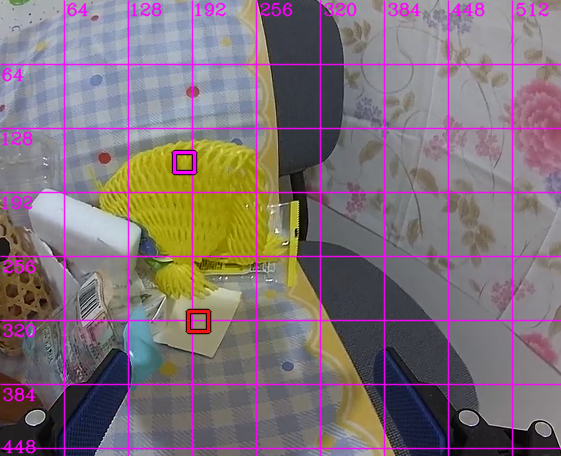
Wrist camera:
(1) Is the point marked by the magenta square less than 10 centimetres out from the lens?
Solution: Nope
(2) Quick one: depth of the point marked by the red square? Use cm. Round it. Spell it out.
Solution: Twenty-seven centimetres
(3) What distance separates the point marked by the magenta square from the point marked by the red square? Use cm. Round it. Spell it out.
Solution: Fifteen centimetres
